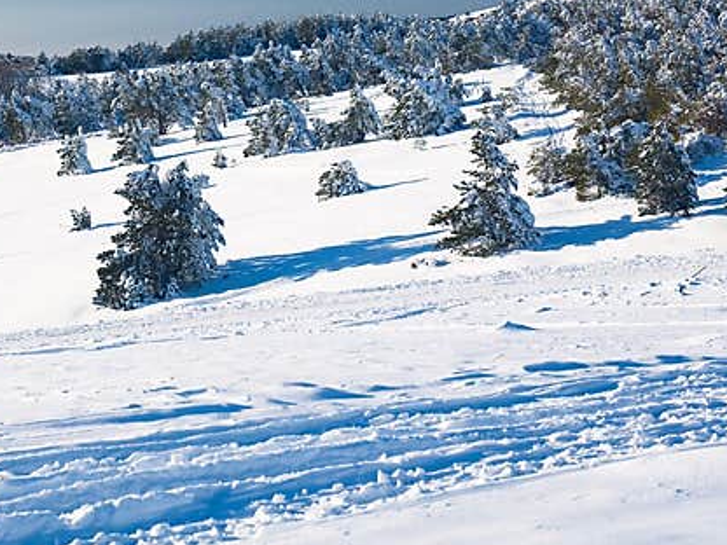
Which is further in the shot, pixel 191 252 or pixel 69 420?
pixel 191 252

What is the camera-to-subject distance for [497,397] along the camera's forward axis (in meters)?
9.35

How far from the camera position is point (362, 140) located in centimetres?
7115

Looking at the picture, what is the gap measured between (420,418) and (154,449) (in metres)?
2.68

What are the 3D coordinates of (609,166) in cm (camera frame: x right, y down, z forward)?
(1087, -492, 3852)

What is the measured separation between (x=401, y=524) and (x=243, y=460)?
183 centimetres

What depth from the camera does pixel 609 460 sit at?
291 inches

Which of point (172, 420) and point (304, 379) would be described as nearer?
point (172, 420)

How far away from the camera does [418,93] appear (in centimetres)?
6524

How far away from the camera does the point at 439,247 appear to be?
33.6 m

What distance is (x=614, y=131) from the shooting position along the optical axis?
131 ft

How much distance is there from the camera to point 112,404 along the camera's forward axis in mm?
9017

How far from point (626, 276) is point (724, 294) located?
11.3 feet

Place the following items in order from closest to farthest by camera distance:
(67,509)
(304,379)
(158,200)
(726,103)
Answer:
(67,509)
(304,379)
(158,200)
(726,103)

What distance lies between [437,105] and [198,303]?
4133 centimetres

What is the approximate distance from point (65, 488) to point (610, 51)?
7299cm

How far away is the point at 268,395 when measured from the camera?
9395mm

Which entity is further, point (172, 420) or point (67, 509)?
point (172, 420)

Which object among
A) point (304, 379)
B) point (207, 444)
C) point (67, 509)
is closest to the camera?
point (67, 509)

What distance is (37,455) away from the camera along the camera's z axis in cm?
728

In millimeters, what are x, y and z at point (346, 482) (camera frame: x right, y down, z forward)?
(-175, 1695, 6971)

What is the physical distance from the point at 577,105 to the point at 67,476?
203ft

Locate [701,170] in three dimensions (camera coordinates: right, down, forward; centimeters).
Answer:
(1647, -527, 4301)
